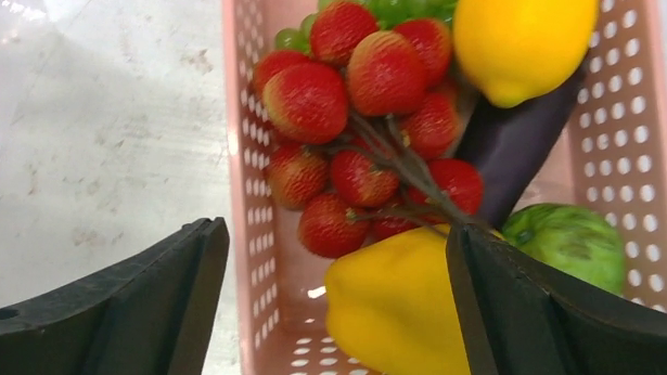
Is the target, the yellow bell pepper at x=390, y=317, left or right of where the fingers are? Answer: Hmm, right.
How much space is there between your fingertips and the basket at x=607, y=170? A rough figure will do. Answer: I'd put it at 19 centimetres.
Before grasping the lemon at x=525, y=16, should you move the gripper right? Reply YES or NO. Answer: YES
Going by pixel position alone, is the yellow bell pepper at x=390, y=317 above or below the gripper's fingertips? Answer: In the image, the yellow bell pepper at x=390, y=317 is below the gripper's fingertips.
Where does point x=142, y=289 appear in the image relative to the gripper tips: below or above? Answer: Point x=142, y=289 appears below the gripper tips in the image.
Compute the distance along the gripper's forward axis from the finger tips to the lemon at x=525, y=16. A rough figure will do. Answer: I'd say 11 centimetres.
